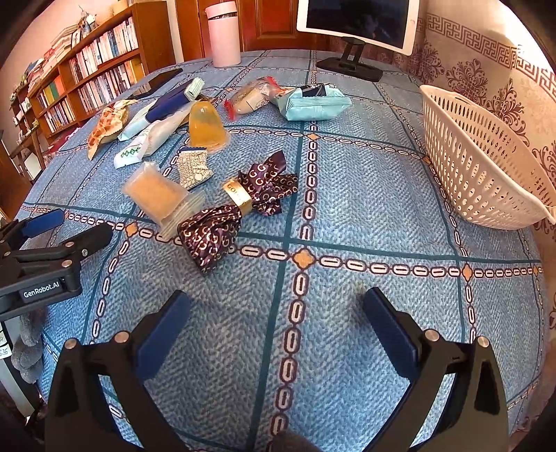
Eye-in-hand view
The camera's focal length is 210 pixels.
Please determine whether the point at (218,129) is closer to the camera than the point at (426,83). Answer: yes
Please determine whether the point at (157,336) is closer to the camera than the point at (273,263). Answer: yes
Please determine whether the point at (139,158) is closer to the camera than the point at (98,287). Answer: no
Check whether the distance from the camera to the point at (440,175) exceeds 9 cm. Answer: yes
